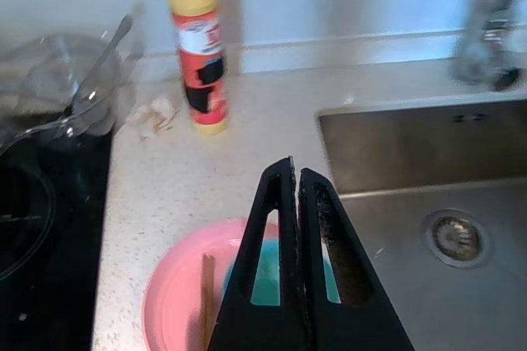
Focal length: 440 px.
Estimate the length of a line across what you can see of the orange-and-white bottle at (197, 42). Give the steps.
Real size ~ 5.0 cm
Edge pixels: (178, 44), (221, 40)
Size in pixels = sqrt((221 - 178)**2 + (44 - 40)**2) = 43 px
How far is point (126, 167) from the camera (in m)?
0.616
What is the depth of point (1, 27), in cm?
61.5
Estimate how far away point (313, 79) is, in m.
0.714
